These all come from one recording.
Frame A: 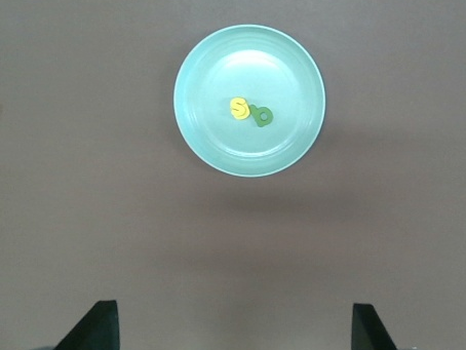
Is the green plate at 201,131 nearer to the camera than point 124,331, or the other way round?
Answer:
The green plate at 201,131
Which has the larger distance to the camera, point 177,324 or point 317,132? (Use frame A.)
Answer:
Point 177,324
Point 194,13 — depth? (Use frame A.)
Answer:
20 in
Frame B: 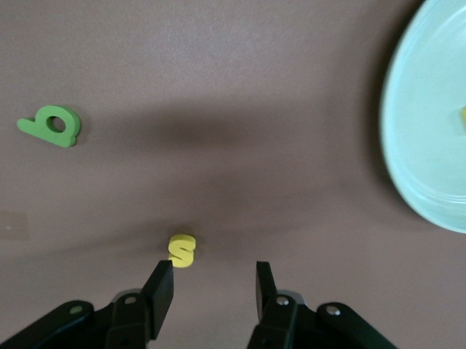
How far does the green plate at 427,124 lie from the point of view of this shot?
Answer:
8 in
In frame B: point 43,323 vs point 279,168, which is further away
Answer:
Point 279,168
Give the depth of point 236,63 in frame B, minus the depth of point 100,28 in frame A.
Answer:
-14 in
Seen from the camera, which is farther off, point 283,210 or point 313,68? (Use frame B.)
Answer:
Point 283,210
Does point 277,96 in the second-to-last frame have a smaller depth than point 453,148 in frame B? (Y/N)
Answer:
N
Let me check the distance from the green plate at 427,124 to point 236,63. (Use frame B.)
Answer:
6 in
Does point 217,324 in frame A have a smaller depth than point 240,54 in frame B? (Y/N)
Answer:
N
